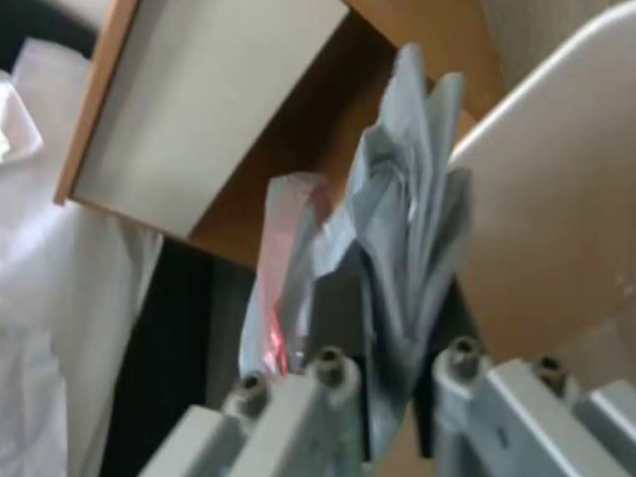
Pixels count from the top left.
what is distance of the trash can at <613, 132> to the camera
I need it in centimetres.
Approximately 21.3 cm.

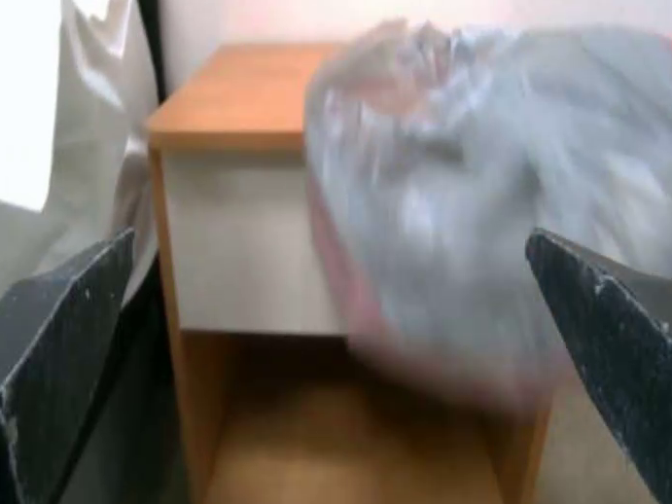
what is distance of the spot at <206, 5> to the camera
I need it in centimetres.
Approximately 66.4 cm.

